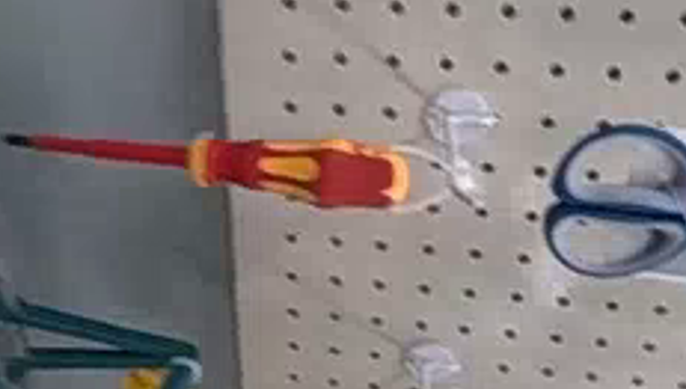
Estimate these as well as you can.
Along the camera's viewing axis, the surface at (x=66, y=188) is 47 cm out.
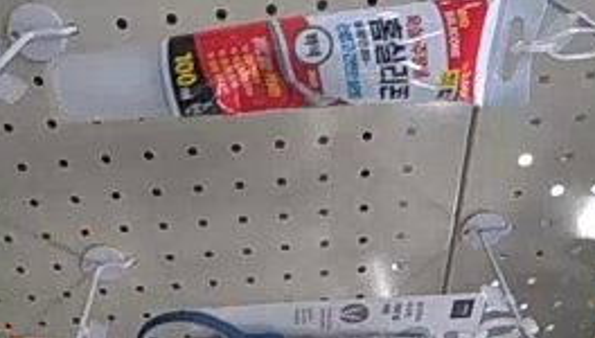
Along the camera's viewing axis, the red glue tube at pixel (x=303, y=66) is 20 cm out.
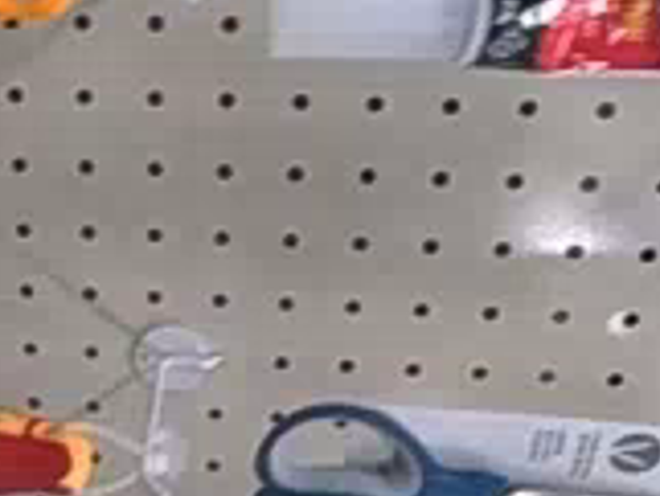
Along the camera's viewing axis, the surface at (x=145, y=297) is 39 cm out.
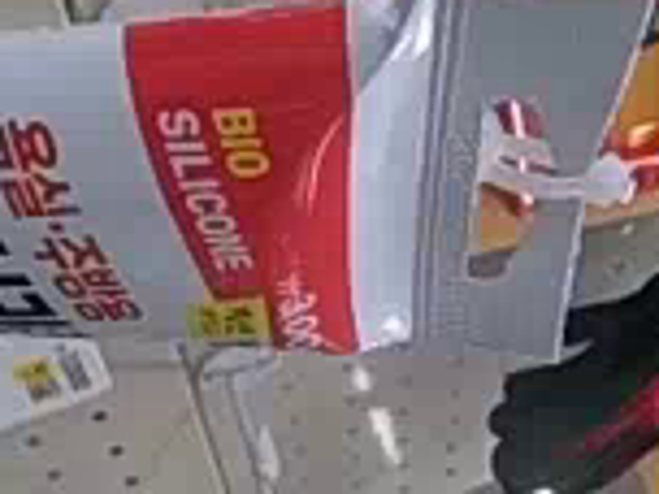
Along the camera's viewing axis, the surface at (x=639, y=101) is 25 cm out.
